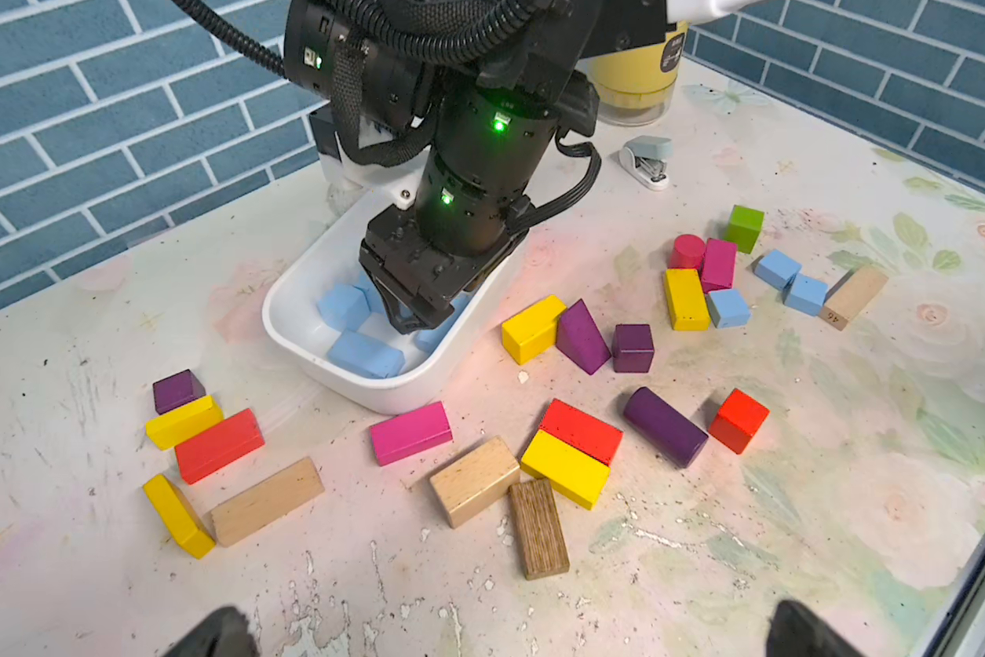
between the blue block near (358,353) and the yellow rectangular brick near (551,461), the one farther from the fingertips is the blue block.
In this photo, the way the purple wooden cylinder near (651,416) must go, left or right, to reach the blue block near (358,353) is left.
